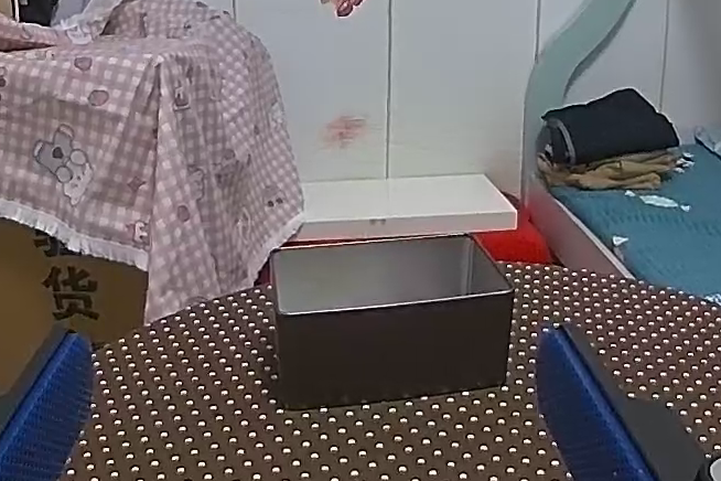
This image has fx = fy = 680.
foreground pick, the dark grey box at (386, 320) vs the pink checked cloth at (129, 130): The dark grey box.
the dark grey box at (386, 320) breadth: 14.2 cm.
